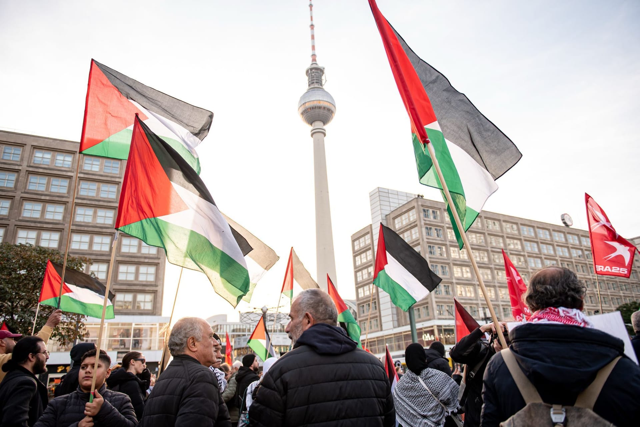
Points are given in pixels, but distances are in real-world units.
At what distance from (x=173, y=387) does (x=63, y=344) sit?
2414 cm

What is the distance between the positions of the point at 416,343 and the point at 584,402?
8.83ft

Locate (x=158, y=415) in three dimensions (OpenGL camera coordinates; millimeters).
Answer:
(-1173, -1461, -3242)

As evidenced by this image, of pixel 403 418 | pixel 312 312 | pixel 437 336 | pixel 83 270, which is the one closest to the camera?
pixel 312 312

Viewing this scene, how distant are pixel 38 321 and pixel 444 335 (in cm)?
4812

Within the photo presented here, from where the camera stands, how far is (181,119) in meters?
7.05

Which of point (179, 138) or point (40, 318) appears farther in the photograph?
point (40, 318)

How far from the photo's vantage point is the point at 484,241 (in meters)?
70.9

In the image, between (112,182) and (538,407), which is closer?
(538,407)

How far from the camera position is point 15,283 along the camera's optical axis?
80.3 ft

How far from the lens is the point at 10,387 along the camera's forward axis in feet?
13.8

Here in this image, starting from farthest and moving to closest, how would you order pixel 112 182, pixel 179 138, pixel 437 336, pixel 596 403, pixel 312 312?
pixel 437 336 → pixel 112 182 → pixel 179 138 → pixel 312 312 → pixel 596 403

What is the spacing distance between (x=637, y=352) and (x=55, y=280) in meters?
11.0

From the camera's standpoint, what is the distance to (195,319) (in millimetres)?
3934

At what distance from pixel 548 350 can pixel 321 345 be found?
4.52ft

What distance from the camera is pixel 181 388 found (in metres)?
3.32

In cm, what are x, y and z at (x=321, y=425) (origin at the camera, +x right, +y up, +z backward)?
(1, -133, -281)

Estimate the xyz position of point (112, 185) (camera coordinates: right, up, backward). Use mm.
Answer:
(-20381, 2738, -44000)

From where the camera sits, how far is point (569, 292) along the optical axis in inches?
96.7

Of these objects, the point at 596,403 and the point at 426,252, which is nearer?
the point at 596,403

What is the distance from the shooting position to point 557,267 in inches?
101

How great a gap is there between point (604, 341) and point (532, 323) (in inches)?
12.6

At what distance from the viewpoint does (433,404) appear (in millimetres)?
4812
